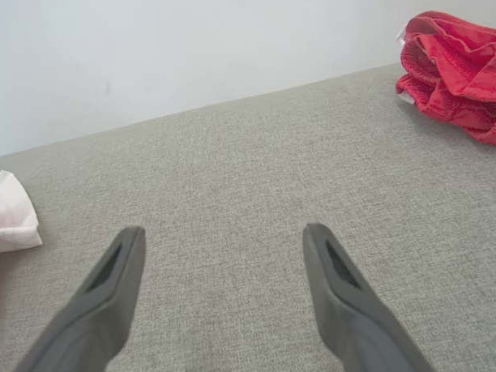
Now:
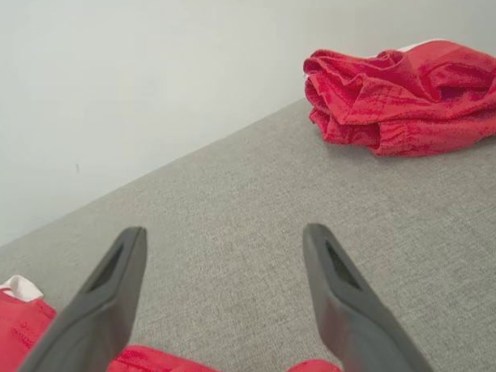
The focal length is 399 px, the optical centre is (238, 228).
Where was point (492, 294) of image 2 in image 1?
out of view
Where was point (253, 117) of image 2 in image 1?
[306, 79]
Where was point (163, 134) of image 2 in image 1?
[207, 74]
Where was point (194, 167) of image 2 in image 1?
[249, 112]
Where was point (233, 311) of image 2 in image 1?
[302, 274]
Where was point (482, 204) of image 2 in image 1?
out of view
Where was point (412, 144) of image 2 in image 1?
out of view
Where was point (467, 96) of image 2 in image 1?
out of view
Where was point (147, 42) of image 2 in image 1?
out of view
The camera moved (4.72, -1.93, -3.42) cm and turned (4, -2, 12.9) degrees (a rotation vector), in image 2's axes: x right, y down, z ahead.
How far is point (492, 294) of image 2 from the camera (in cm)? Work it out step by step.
Match in image 1: out of view, so can't triangulate
Depth ≈ 18.0 cm
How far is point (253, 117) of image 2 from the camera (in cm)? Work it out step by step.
Match in image 1: (306, 79)
Lens distortion: small
With the camera's turn undone = (306, 79) rotated by (-4, 2, -12.9) degrees = (287, 96)
Parallax in x = 287 - 253 = 34 px
Pixels from centre = 287 - 238 = 49 px
Depth = (focal length × move right - pixels from centre × move ahead) / parallax = (399 × 4.72 - 49 × (-3.42)) / 34 = (1883.28 - (-167.58)) / 34 = 2050.86 / 34 = 60.3 cm
